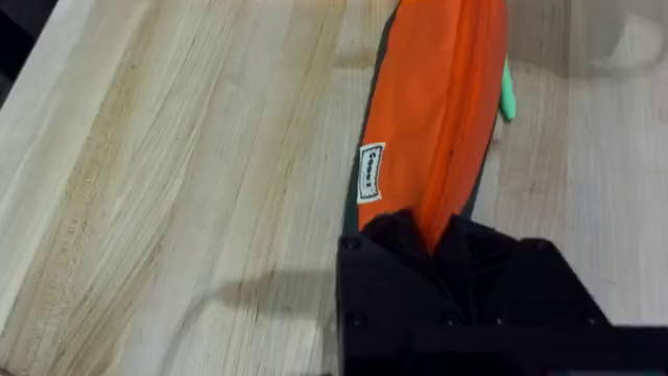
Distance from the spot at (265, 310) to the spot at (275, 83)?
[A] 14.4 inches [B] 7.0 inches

B

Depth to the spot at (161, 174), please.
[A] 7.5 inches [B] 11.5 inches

B

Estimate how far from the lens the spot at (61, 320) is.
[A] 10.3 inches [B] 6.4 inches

A

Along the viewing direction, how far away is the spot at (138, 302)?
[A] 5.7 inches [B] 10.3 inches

B

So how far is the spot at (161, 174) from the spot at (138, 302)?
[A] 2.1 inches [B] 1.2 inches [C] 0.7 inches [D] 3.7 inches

D

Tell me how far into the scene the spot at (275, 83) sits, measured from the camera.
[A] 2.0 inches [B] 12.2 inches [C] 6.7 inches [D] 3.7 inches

B

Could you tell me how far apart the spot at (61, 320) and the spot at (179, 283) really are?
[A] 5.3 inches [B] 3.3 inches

B

